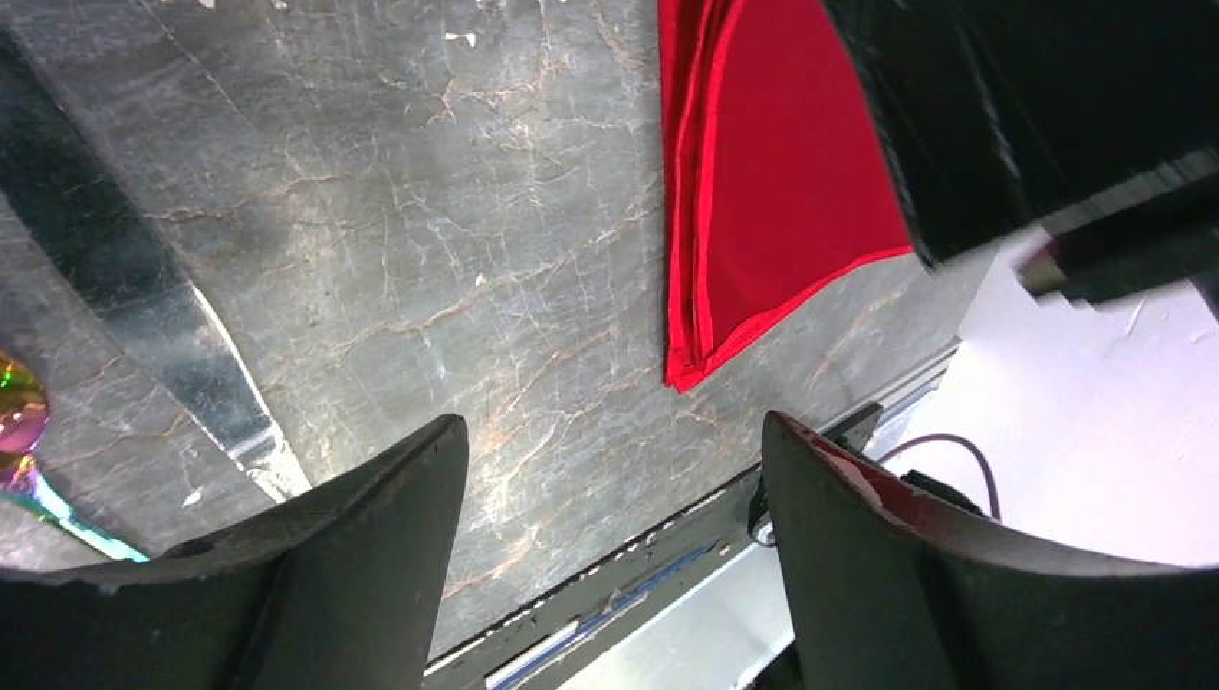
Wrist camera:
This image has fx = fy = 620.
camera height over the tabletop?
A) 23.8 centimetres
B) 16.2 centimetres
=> B
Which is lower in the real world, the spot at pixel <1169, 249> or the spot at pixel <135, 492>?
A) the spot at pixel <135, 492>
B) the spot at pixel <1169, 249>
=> A
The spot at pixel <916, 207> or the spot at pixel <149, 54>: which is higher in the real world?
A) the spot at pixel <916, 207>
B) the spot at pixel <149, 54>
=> A
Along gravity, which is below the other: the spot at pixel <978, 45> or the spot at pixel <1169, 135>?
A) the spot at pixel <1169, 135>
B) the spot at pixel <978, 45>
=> B
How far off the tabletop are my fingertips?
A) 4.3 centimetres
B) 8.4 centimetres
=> B
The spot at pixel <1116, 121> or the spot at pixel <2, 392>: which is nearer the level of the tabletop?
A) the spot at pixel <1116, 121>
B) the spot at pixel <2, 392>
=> B
